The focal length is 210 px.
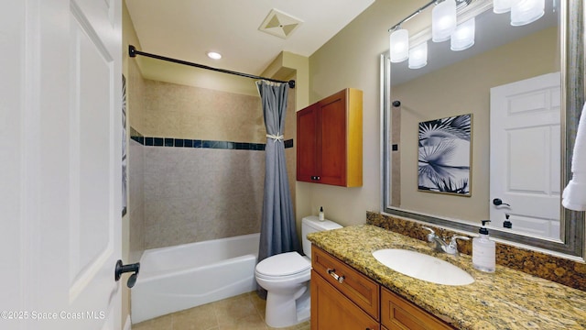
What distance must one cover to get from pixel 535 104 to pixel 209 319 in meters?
2.39

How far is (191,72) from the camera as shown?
2.49 meters

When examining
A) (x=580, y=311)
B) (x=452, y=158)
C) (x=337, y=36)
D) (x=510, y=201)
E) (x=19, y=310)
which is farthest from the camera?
(x=337, y=36)

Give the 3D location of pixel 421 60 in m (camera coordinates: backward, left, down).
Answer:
(-1.27, -0.77, -0.63)

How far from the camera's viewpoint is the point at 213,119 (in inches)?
104

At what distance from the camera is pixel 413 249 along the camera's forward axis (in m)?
1.11

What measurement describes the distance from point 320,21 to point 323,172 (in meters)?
1.22

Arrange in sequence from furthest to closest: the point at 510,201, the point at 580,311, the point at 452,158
the point at 452,158, the point at 510,201, the point at 580,311

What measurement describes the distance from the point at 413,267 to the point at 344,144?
875 mm

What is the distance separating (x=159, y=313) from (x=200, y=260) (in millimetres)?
793

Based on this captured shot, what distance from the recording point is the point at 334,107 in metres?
1.68

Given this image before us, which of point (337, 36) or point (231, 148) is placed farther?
point (231, 148)

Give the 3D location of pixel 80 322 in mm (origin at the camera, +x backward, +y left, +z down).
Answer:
(-467, 466, 344)

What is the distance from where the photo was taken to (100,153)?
1.98 feet

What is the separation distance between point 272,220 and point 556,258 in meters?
1.73

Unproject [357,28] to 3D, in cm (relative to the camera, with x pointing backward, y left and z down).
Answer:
(-167, -51, -107)

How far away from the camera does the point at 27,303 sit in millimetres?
313

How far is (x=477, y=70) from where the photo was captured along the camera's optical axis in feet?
3.40

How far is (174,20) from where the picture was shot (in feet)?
5.55

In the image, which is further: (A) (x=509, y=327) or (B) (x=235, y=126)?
(B) (x=235, y=126)

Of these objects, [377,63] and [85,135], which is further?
[377,63]

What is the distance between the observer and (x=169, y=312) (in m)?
1.78

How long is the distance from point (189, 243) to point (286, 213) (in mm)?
1295
